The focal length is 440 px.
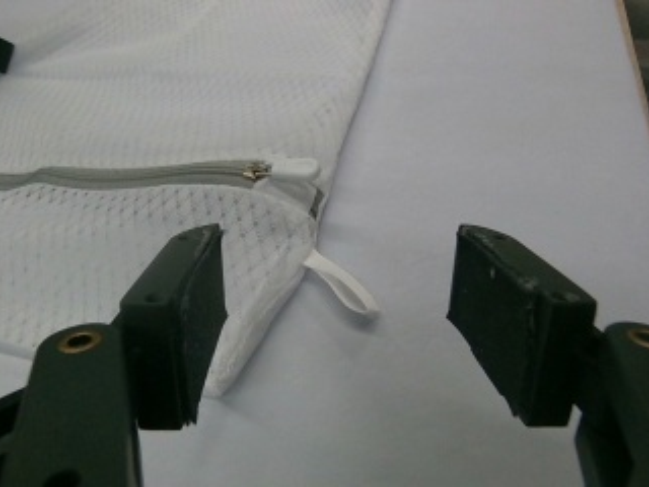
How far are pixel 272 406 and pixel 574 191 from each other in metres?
0.170

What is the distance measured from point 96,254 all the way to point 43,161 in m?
0.098

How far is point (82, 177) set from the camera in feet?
0.785

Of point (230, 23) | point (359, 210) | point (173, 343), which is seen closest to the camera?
point (173, 343)

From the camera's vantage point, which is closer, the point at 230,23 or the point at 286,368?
the point at 286,368

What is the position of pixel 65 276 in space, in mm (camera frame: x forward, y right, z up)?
(201, -121, -16)

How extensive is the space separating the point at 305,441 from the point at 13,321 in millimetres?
142

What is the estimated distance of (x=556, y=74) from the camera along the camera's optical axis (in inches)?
10.55

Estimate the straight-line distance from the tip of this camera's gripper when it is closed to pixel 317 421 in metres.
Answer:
0.069

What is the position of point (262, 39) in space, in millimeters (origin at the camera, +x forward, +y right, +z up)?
(317, -45, 148)

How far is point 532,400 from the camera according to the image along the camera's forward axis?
80mm

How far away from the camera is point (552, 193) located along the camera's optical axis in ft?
0.695

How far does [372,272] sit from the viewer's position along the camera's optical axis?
19.3 cm

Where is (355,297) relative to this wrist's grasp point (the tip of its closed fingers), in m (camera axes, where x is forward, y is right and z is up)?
(0.070, 0.007, -0.014)

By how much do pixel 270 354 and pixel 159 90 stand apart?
209 mm

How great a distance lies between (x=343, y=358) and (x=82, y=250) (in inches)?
5.36

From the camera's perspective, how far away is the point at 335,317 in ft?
0.590

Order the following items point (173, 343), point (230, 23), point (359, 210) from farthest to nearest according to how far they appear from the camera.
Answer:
point (230, 23), point (359, 210), point (173, 343)

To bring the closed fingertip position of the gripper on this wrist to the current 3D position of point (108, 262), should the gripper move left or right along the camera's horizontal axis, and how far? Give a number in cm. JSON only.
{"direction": "left", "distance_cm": 10.7}

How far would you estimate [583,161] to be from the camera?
22.3cm

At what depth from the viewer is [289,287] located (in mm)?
185

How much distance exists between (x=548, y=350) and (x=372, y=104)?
0.218 meters

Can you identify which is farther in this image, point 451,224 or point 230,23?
point 230,23

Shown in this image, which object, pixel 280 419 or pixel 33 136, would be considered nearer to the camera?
pixel 280 419

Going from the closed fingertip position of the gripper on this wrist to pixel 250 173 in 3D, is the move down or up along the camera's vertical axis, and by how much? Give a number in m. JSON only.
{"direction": "up", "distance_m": 0.043}

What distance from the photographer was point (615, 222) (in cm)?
20.0

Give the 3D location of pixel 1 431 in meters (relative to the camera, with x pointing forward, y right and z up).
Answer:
(0.065, -0.049, -0.028)
